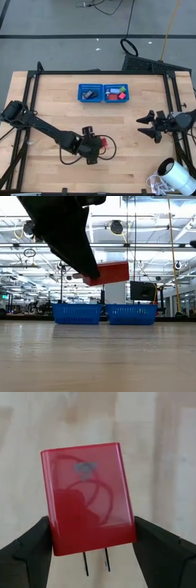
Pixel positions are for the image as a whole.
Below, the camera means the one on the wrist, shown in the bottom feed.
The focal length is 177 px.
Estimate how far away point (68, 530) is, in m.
0.093
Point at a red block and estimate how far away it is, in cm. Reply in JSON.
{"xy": [87, 498], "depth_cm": 9.6}
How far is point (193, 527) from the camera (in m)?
0.179
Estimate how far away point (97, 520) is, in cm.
9.5
